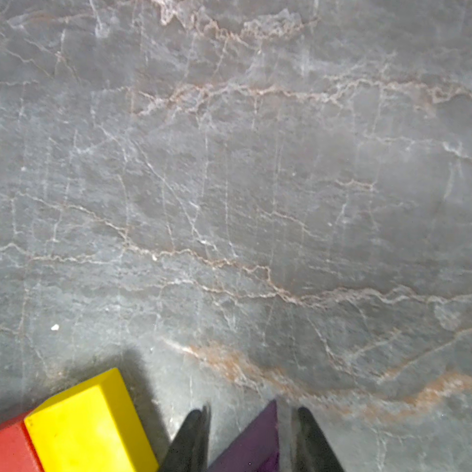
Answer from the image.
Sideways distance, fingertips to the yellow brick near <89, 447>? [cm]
Close to 5.5 cm left.
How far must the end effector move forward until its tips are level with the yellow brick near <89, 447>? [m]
0.007 m along the approach axis.
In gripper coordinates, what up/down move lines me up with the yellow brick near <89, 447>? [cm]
The gripper should go 2.2 cm down.
